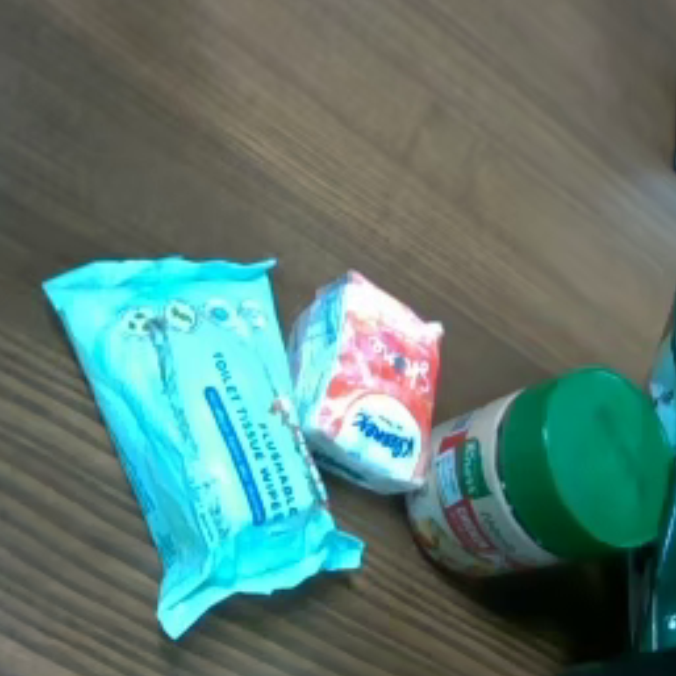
If a horizontal line sweeps up the photo from its bottom edge, which would it touch first, the green-lidded jar or the teal wipes pack? Answer: The green-lidded jar.
Which way, right or left, would the teal wipes pack travel in the picture if someone kicked it straight at the green-lidded jar? Answer: Right.
If the teal wipes pack is towed to the left on screen, is it being pulled toward the green-lidded jar? Answer: No.
